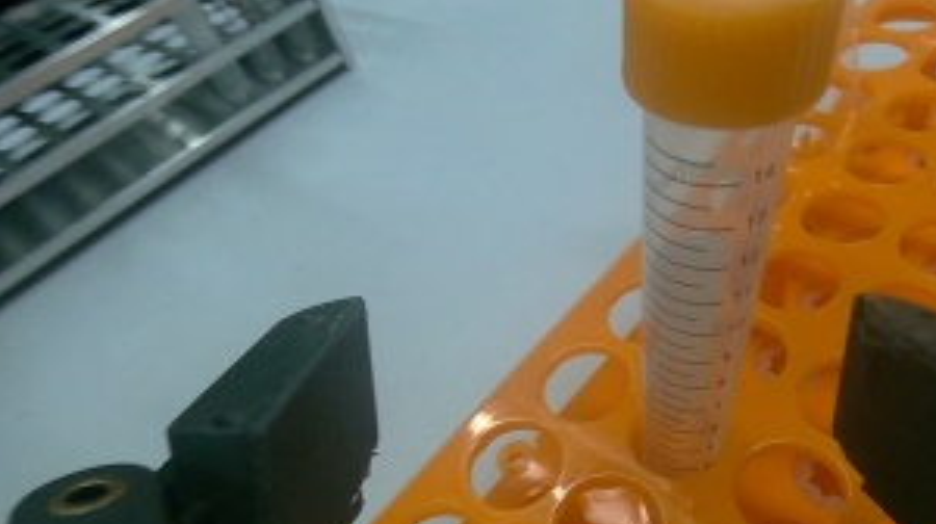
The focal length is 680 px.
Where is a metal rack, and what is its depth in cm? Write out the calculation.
Location: (63, 107)
Opposite edges: (7, 14), (134, 200)
Apparent size = sqrt((134 - 7)**2 + (200 - 14)**2) = 225 px
Real size ~ 11.2 cm
Distance = focal length * real size / apparent size = 680 * 11.2 / 225 = 33.8 cm
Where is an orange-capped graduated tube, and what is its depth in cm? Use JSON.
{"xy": [731, 32], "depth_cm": 5.8}
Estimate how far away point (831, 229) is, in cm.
15.7
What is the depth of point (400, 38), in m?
0.389
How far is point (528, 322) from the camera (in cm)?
22.3
